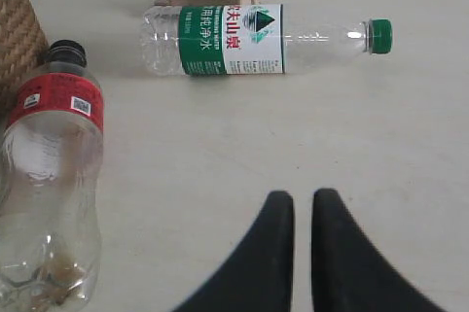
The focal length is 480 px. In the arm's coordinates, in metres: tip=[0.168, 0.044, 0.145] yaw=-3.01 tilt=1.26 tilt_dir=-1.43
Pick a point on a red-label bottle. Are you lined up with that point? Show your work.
Red-label bottle: pixel (49, 185)
Spot straight below the gripper: below the picture
Error right in the picture ~ -0.171 m
Error up in the picture ~ 0.145 m
Picture right, in the arm's axes = (cos(yaw), sin(yaw)) = (cos(-3.01), sin(-3.01)) = (-0.991, -0.131)
Picture up, in the arm's axes = (-sin(yaw), cos(yaw)) = (0.131, -0.991)
Move = error right * picture right + error up * picture up = -0.171 * (-0.991, -0.131) + 0.145 * (0.131, -0.991) = (0.188, -0.121) m
New position = tip + move = (0.168, 0.044) + (0.188, -0.121) = (0.356, -0.077) m
Length of the move = sqrt(0.188**2 + (-0.121)**2) = 0.224 m
Lined up (within 0.02 m)? 0.224 >= 0.02, so no
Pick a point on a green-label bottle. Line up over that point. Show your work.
Green-label bottle: pixel (249, 41)
Spot straight below the gripper: below the picture
Error right in the picture ~ -0.047 m
Error up in the picture ~ 0.285 m
Picture right, in the arm's axes = (cos(yaw), sin(yaw)) = (cos(-3.01), sin(-3.01)) = (-0.991, -0.131)
Picture up, in the arm's axes = (-sin(yaw), cos(yaw)) = (0.131, -0.991)
Move = error right * picture right + error up * picture up = -0.047 * (-0.991, -0.131) + 0.285 * (0.131, -0.991) = (0.084, -0.276) m
New position = tip + move = (0.168, 0.044) + (0.084, -0.276) = (0.252, -0.232) m
Length of the move = sqrt(0.084**2 + (-0.276)**2) = 0.288 m
Lined up before the move (within 0.02 m)? 0.288 >= 0.02, so no
